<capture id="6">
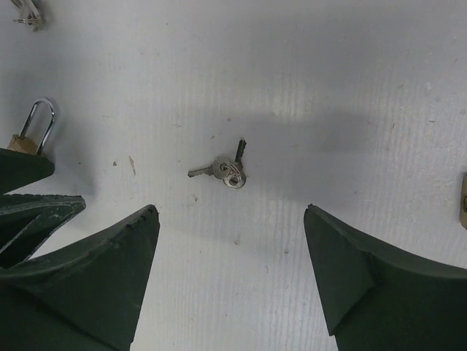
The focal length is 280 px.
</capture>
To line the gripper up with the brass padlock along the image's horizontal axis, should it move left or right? left
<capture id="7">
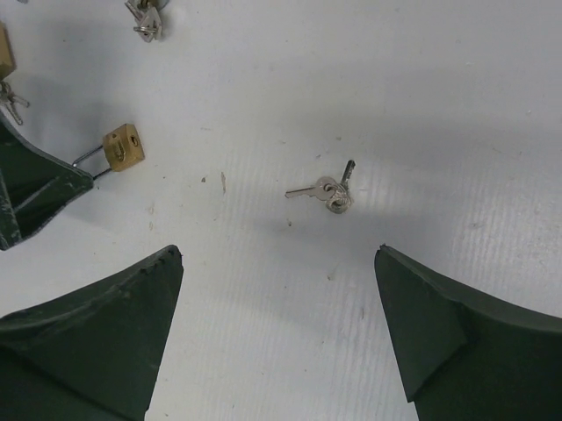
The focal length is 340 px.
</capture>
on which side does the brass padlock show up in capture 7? left
